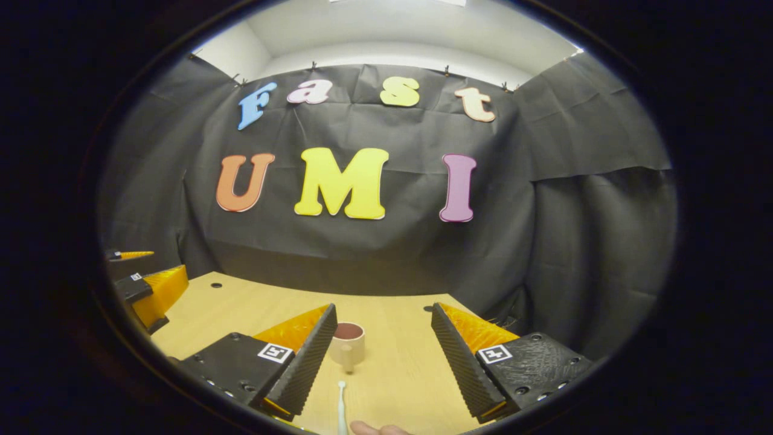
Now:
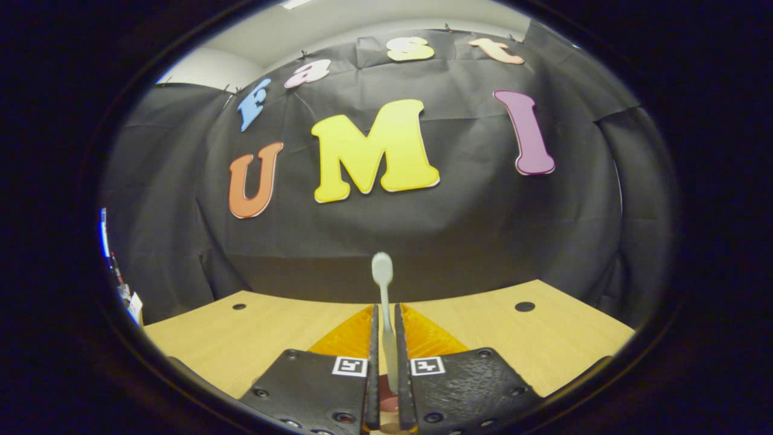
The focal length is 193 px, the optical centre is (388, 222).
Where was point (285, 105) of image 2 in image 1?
[283, 119]
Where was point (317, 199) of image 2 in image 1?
[296, 211]
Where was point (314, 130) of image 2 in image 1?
[303, 155]
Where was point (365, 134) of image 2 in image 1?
[341, 170]
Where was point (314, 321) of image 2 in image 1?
[283, 300]
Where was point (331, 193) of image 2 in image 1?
[307, 208]
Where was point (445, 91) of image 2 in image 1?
[410, 145]
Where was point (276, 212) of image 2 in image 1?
[259, 213]
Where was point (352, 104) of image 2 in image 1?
[337, 141]
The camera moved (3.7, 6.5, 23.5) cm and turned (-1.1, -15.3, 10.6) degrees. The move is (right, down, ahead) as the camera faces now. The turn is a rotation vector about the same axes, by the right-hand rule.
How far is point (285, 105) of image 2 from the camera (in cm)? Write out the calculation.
Same point in image 1: (283, 119)
Lens distortion: too large to triangulate
Estimated depth ≈ 57.9 cm
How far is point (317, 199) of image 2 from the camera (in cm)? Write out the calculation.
Same point in image 1: (296, 211)
Lens distortion: too large to triangulate
Estimated depth ≈ 54.8 cm
